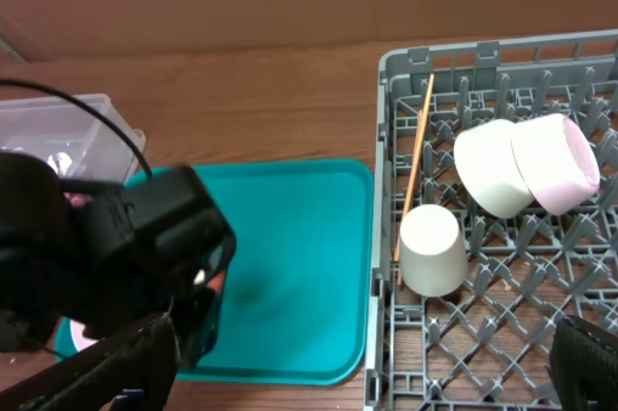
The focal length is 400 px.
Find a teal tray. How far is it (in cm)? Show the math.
Pixel: (295, 204)
Edges: (270, 382), (282, 163)
Size in pixels = √((282 − 270)² + (382 − 163)²) = 219 px
Actual size ≈ 30.1 cm
Distance from the camera = focal length × actual size ÷ size in pixels = 400 × 30.1 ÷ 219 = 55.0 cm
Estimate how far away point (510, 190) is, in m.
0.421
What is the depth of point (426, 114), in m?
0.508
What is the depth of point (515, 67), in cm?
56.0
